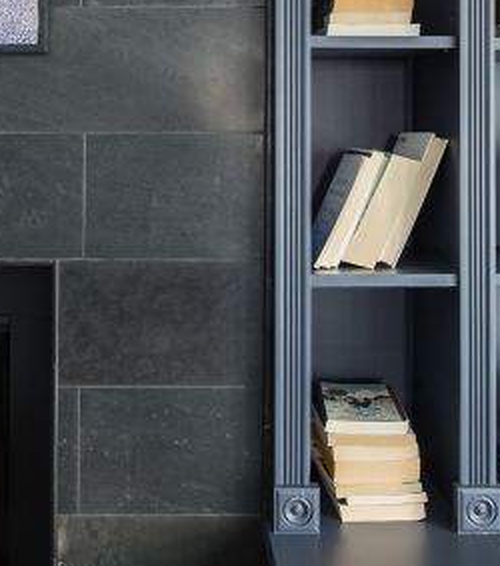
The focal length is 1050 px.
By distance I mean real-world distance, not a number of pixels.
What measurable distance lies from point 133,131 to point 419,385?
0.70 meters

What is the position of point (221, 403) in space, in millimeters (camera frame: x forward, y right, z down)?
(1837, -51, 205)

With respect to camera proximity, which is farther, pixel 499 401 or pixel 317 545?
pixel 499 401

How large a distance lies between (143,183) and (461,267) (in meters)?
0.54

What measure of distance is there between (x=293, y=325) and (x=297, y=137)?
30cm

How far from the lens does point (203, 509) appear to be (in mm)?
1849

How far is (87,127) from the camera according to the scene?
1772 mm

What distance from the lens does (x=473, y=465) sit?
1745 mm

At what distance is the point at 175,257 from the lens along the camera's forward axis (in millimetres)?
1805

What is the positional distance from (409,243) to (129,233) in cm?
57

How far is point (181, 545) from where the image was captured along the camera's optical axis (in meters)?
1.86

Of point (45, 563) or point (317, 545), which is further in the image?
point (45, 563)

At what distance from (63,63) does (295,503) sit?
82 centimetres

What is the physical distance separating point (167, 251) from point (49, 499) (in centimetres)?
54

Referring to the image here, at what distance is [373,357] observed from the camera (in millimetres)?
2011

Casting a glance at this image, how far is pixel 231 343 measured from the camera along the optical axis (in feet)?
6.00

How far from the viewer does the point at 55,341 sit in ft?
5.91

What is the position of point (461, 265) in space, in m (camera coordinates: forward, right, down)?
(1.72, 0.34, -0.03)

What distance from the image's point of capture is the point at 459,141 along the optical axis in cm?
171

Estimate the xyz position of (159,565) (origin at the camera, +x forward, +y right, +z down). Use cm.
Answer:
(185, -16, 48)
